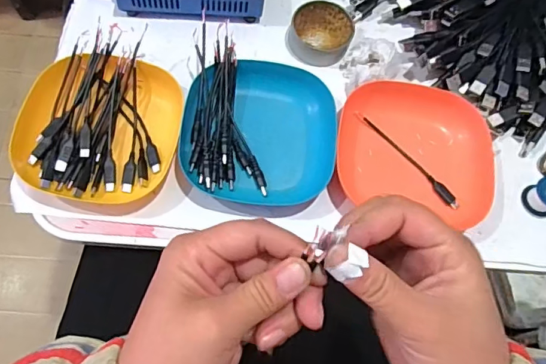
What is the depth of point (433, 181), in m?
0.45
